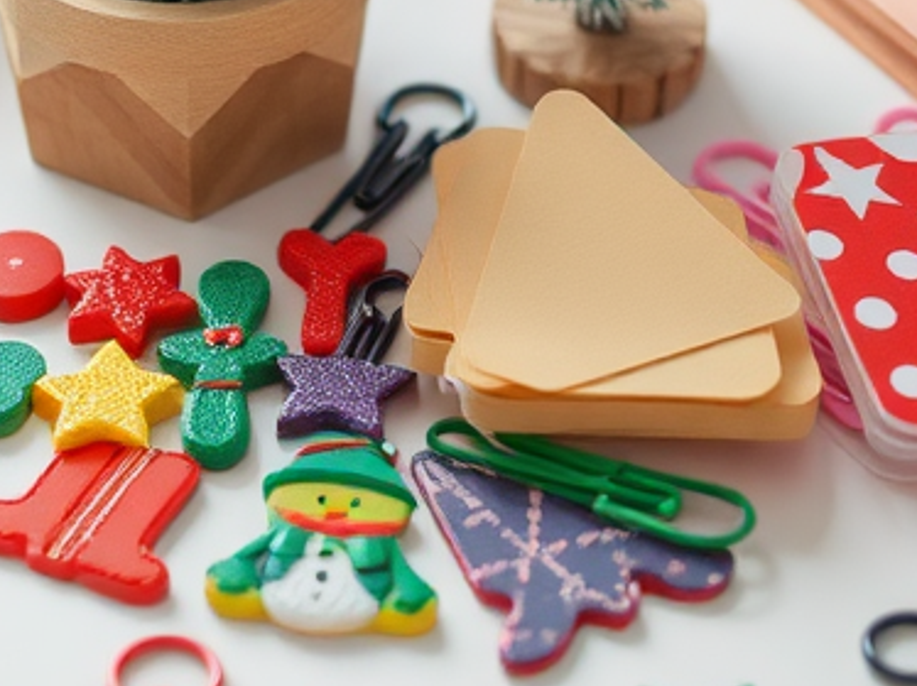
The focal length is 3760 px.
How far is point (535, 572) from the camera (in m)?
0.70
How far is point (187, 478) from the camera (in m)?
0.72
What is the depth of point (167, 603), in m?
0.70
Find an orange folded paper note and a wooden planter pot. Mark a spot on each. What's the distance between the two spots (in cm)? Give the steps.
Orange folded paper note: at (604, 292), depth ≈ 73.6 cm
Wooden planter pot: at (177, 67), depth ≈ 74.1 cm
Gap across the image ≈ 9.4 cm
Depth gap = 74.1 - 73.6 = 0.5 cm
Straight-line distance = √(gap across the image² + depth gap²) = √(9.4² + 0.5²) = 9.4 cm
